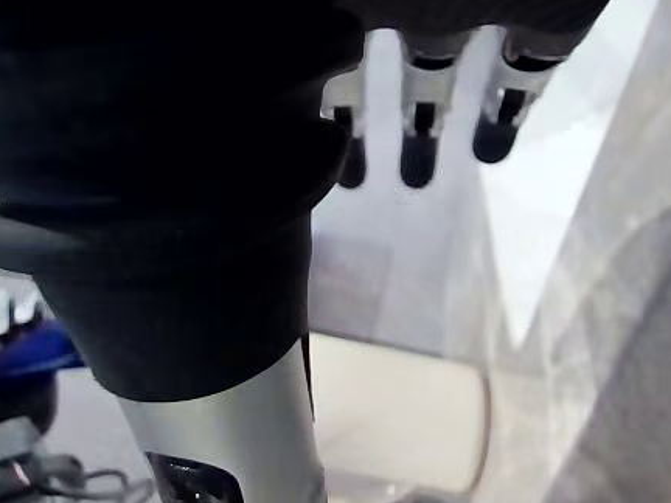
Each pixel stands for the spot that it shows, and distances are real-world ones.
The distance from the spot at pixel (373, 281) to the spot at pixel (160, 388) is 27.2 inches.
Between the spot at pixel (275, 409) and the spot at pixel (628, 260), the distance is 6.4 inches.
Of the spot at pixel (628, 260) and the spot at pixel (275, 409), nearest the camera position is the spot at pixel (275, 409).
The distance from the spot at pixel (303, 320) to the spot at pixel (320, 500) is 2.1 inches.
